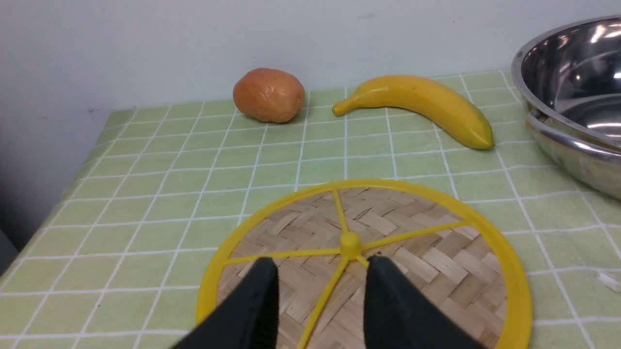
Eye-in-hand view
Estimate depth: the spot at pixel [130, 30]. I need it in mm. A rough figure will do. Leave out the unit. 506
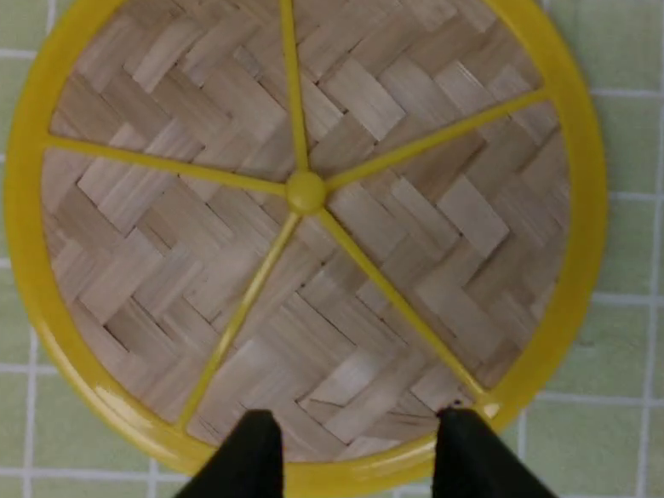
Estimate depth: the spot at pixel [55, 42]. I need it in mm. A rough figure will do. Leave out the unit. 280
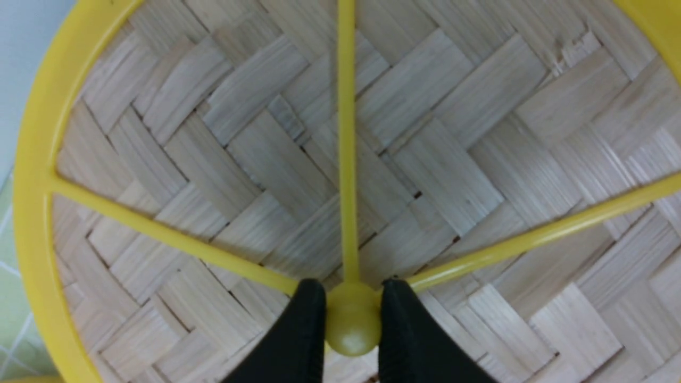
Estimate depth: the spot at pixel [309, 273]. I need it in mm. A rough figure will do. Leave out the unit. 126
